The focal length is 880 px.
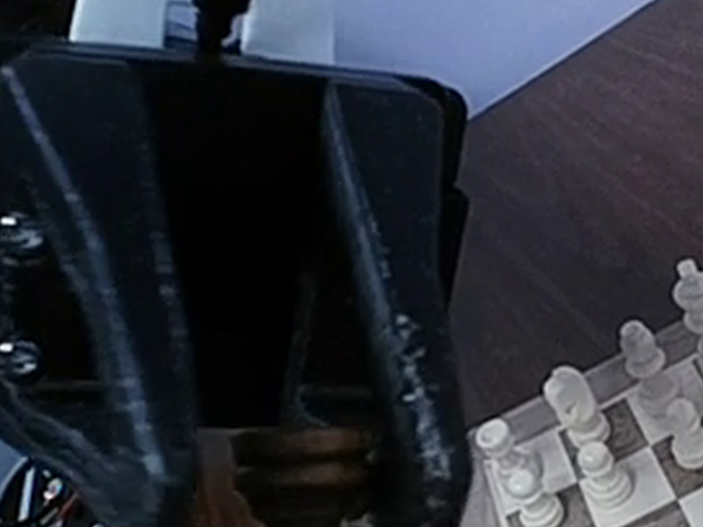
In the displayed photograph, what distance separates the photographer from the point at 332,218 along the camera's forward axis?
0.464 feet

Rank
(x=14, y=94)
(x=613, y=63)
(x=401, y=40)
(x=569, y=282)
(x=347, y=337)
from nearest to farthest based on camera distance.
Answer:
(x=14, y=94) < (x=347, y=337) < (x=569, y=282) < (x=613, y=63) < (x=401, y=40)

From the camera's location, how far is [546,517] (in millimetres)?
313

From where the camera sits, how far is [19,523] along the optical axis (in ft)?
1.701

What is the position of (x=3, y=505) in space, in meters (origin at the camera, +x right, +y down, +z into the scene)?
(-0.236, 0.172, 0.560)

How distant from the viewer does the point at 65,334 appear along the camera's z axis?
0.137 meters

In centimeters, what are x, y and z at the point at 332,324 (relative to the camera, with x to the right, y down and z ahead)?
(-0.3, 1.0, 14.6)

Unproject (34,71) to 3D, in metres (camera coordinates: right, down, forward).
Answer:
(-0.047, -0.028, 0.123)

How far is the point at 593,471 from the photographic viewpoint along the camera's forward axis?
0.299 metres

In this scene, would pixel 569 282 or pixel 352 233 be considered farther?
pixel 569 282

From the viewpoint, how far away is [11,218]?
0.436 ft

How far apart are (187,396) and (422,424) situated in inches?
1.01

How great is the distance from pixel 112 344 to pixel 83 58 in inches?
2.25

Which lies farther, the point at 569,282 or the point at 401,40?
the point at 401,40

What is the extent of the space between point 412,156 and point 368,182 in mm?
11

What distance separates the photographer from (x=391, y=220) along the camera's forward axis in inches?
4.70

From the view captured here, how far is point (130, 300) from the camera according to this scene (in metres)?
0.096

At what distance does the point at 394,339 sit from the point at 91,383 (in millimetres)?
57

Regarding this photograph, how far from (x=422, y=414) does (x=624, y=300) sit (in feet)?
1.154

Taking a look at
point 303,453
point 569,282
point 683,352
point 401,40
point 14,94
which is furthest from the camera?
point 401,40

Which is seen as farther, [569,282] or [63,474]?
[569,282]

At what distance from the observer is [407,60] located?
686mm
